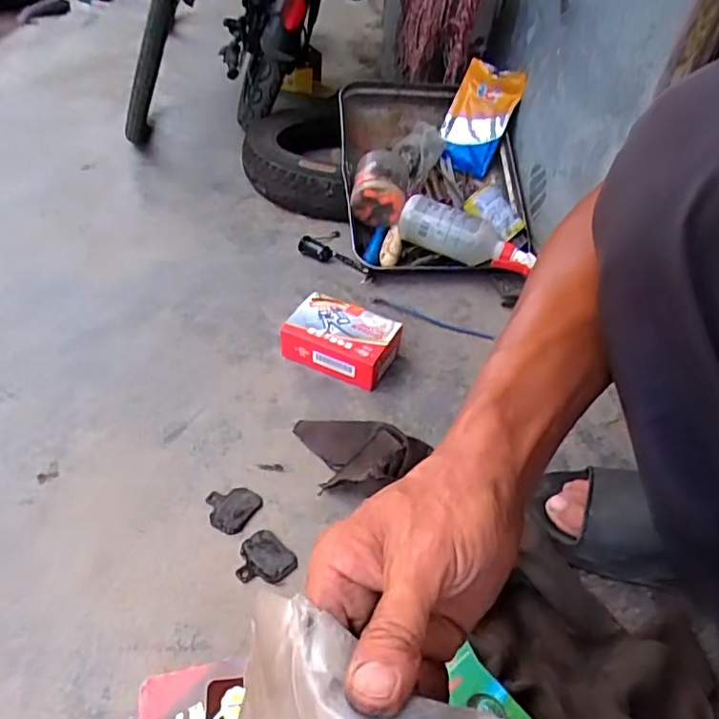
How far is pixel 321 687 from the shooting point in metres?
0.22

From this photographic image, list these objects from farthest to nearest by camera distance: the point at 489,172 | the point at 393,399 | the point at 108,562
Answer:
the point at 489,172 > the point at 393,399 > the point at 108,562

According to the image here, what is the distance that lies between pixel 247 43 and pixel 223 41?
0.06 meters

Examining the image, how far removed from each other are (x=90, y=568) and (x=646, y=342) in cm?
46.5

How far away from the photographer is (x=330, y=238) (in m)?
0.97

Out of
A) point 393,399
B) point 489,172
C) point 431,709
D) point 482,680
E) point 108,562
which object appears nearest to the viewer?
point 431,709

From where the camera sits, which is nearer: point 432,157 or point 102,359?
point 102,359

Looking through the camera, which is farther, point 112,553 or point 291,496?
point 291,496

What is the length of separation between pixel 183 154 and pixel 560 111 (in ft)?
2.40

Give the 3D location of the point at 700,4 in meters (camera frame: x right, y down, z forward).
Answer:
(0.331, -0.345, 0.569)

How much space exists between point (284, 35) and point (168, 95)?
437 millimetres

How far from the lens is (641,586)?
525mm

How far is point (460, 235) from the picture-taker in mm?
842

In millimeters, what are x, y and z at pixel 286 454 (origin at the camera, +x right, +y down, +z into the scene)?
(-77, 100, 620)

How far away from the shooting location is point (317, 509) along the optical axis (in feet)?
1.85

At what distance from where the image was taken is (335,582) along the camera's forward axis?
25.2cm

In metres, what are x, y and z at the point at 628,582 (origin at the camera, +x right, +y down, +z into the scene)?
(0.243, 0.201, 0.529)

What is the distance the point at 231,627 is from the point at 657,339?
386 millimetres

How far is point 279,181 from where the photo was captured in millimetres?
998

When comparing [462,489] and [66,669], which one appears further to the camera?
[66,669]

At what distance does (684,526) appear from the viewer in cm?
39.2

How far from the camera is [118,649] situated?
45.1cm

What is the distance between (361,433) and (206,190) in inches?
26.55
